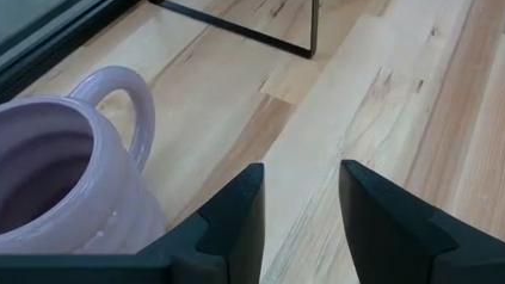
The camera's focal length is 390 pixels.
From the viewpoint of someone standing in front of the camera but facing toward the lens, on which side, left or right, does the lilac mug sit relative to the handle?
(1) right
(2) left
1

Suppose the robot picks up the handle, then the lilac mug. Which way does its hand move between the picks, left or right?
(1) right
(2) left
2

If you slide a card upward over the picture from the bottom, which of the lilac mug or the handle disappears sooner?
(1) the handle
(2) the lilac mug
2

